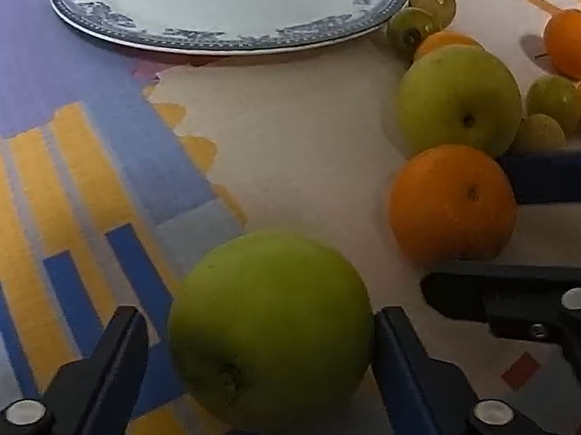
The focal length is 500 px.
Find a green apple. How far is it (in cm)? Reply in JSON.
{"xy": [271, 328], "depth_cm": 9.7}
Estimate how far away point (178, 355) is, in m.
0.11
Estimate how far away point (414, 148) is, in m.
0.18
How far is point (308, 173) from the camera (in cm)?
18.6
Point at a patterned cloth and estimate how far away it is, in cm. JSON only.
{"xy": [36, 157], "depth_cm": 18.7}
